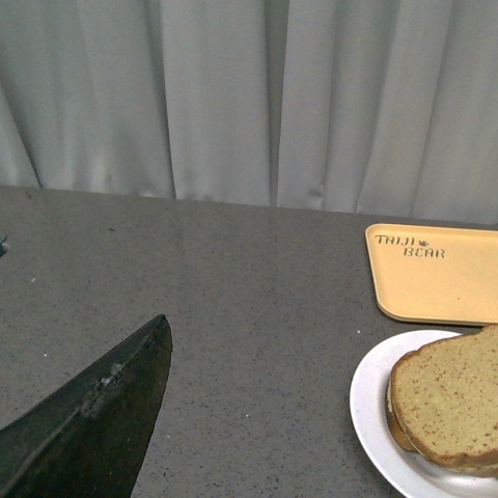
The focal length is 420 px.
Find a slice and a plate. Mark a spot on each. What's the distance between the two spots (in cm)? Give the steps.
Slice: at (462, 402), depth ≈ 34.9 cm
Plate: at (411, 474), depth ≈ 33.1 cm
Gap across the image ≈ 7.1 cm
Depth gap = 34.9 - 33.1 = 1.8 cm
Straight-line distance = sqrt(gap across the image^2 + depth gap^2) = sqrt(7.1^2 + 1.8^2) = 7.3 cm
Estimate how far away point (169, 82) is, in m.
0.645
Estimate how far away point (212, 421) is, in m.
0.386
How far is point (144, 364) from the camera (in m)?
0.083
